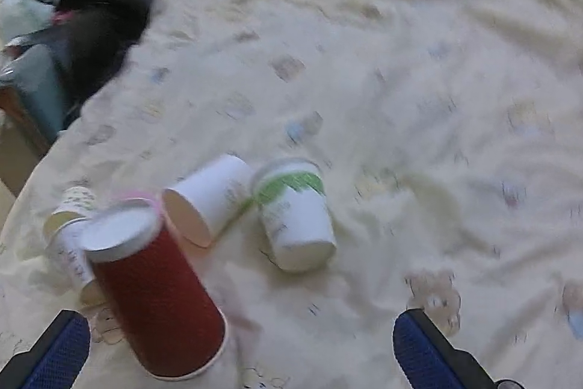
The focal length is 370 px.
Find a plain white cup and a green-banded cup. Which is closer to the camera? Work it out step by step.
Plain white cup: pixel (208, 204), depth ≈ 34.8 cm
Green-banded cup: pixel (294, 214), depth ≈ 30.4 cm
Compare the depths: 30.4 < 34.8
Closer: green-banded cup
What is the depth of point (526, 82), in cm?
36.7
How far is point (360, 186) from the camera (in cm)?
37.1
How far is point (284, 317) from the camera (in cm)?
29.3
